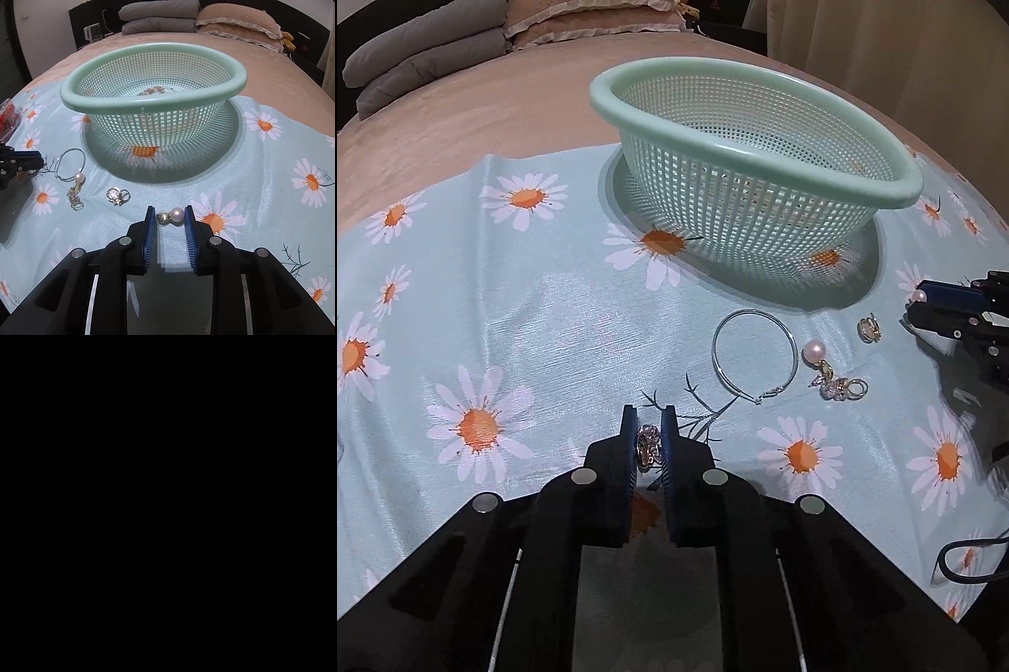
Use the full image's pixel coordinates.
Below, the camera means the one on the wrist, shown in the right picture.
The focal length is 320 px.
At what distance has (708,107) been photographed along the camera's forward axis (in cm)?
22.3

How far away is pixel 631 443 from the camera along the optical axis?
3.77 inches

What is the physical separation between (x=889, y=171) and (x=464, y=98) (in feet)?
1.983

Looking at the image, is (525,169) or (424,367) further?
(525,169)

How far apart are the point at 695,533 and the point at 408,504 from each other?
0.402 feet

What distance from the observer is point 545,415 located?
12.0cm

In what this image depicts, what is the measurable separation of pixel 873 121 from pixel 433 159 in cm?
39.8

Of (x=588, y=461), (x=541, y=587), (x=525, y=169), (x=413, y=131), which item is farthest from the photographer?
(x=413, y=131)

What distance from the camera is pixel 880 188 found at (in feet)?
0.324

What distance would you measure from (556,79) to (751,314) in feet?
1.588

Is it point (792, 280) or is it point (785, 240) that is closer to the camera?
point (785, 240)

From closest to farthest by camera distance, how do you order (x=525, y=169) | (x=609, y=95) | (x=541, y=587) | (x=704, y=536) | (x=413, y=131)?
(x=541, y=587)
(x=704, y=536)
(x=609, y=95)
(x=525, y=169)
(x=413, y=131)

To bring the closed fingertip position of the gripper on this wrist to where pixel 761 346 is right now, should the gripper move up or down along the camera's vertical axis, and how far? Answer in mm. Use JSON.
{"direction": "up", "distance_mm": 30}

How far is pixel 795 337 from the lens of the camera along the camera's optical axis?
0.500 ft

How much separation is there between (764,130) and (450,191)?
26.6cm

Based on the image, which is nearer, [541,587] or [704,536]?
[541,587]

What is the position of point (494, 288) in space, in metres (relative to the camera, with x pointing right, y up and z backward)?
(-0.091, 0.024, -0.143)

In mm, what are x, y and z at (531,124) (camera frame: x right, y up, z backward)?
(-136, 213, -245)

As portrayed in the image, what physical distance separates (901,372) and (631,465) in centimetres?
15.7

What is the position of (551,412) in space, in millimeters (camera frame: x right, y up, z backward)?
(-49, -32, -121)

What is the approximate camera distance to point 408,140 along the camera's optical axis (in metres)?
0.263

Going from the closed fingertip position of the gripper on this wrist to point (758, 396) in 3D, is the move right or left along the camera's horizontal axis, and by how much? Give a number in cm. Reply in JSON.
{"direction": "right", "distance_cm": 4.9}

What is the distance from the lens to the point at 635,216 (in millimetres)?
176

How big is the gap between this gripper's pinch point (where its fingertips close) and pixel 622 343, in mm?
34

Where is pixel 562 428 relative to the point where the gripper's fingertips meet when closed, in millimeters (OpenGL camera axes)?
(-33, -2, 12)

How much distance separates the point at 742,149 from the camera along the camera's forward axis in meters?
0.097

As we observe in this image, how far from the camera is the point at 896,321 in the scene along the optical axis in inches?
6.59
